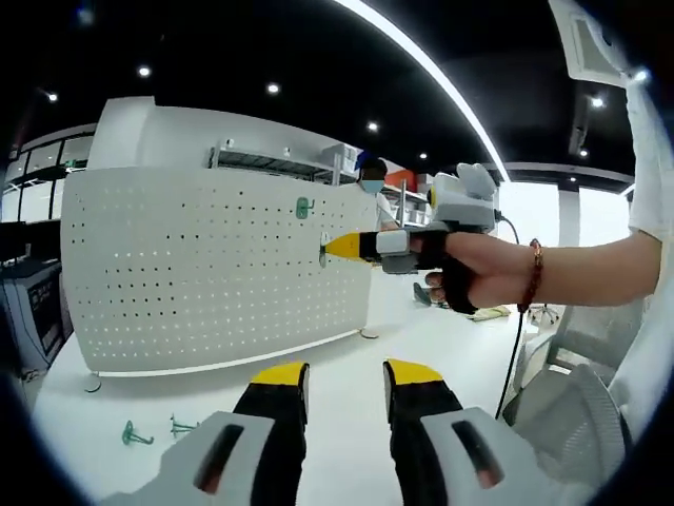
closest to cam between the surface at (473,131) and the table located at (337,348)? the table located at (337,348)
